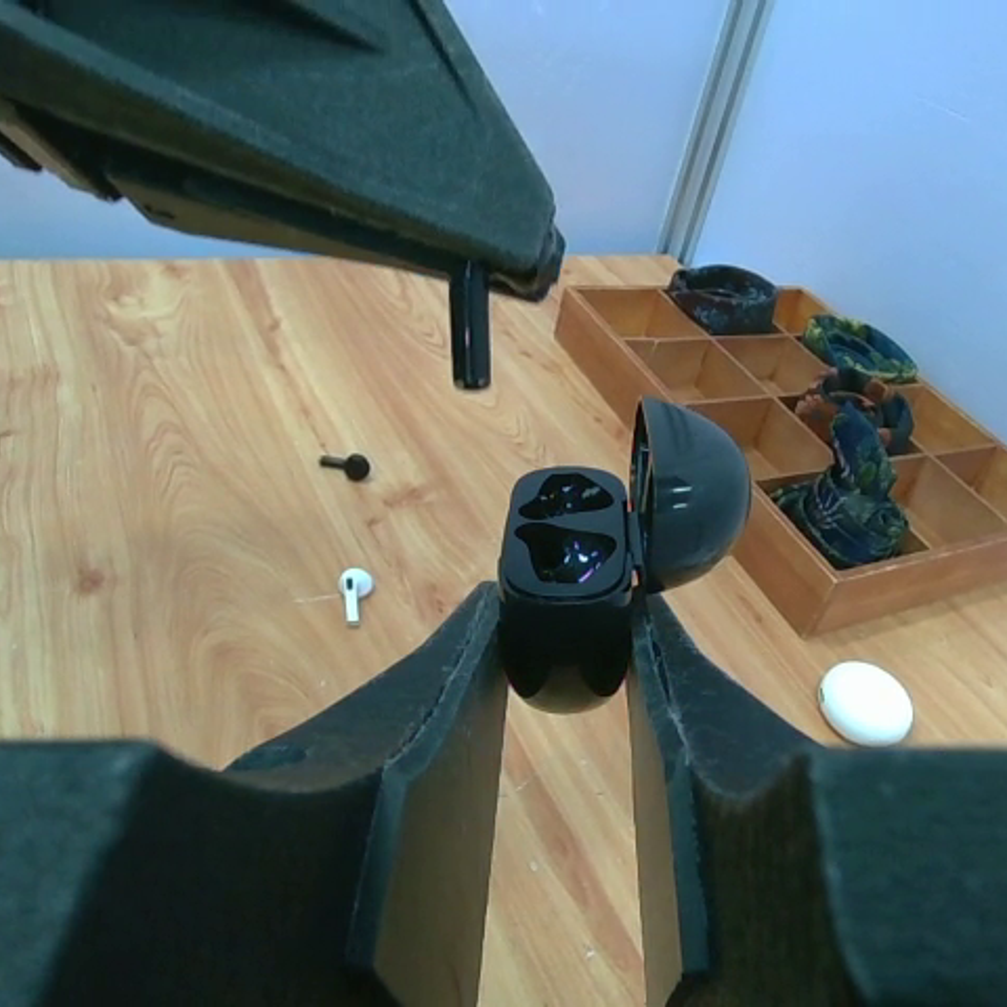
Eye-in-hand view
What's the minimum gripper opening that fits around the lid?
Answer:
About 20 mm across.
